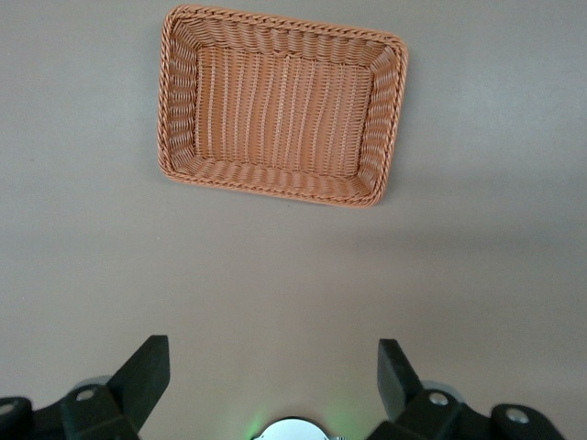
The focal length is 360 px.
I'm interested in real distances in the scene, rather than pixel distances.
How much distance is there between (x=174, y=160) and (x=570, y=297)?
2.343ft

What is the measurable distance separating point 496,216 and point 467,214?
50mm

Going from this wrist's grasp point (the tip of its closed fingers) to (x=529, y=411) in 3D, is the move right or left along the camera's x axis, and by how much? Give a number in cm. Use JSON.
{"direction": "right", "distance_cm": 7.4}

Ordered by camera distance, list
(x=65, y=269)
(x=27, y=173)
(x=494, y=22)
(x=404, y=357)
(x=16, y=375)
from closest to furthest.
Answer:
1. (x=404, y=357)
2. (x=494, y=22)
3. (x=27, y=173)
4. (x=65, y=269)
5. (x=16, y=375)

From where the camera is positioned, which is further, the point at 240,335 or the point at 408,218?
the point at 240,335

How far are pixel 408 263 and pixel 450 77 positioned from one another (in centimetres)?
30.9

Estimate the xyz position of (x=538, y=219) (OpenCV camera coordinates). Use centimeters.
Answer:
(40.9, -0.8, 59.4)

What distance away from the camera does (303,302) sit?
64.5cm

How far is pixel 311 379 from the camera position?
2.232 feet

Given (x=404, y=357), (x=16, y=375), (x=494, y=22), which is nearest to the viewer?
(x=404, y=357)

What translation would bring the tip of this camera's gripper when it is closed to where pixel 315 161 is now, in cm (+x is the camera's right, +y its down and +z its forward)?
(4.1, -16.4, 41.9)

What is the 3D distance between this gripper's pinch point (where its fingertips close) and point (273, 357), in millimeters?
543

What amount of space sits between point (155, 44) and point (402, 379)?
604 mm

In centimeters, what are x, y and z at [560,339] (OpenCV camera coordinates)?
(48.3, 21.1, 64.4)

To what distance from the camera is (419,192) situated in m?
0.591

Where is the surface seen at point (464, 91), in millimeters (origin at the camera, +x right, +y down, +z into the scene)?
(263, -208, 552)

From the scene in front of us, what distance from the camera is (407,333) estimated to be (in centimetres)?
65.1

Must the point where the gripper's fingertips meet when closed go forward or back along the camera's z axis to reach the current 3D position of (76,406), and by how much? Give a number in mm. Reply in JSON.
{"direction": "back", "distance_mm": 63}

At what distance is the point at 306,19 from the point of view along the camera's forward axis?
537mm

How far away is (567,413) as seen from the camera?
679 millimetres

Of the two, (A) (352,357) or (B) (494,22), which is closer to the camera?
(B) (494,22)

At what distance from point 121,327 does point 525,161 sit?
30.31 inches

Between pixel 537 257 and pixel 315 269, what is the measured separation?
1.261 feet

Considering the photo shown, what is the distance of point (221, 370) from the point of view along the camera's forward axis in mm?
683

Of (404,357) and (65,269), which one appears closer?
(404,357)

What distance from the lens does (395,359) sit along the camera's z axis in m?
0.128

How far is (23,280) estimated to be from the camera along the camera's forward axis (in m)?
0.653
